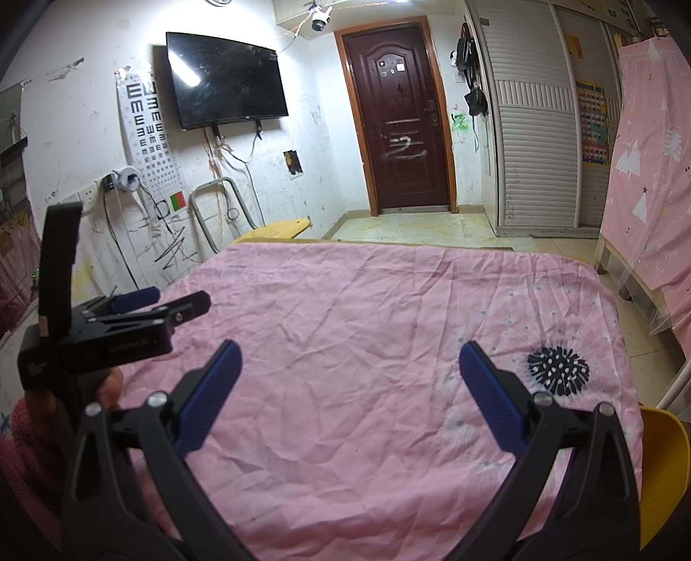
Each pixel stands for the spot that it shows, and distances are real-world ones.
pixel (549, 322) → pixel (341, 199) length: 275.2 cm.
camera range to pixel (141, 202): 78.2 cm.
measured depth of pixel (395, 344): 19.9 cm.
measured depth of pixel (210, 167): 112.3 cm.
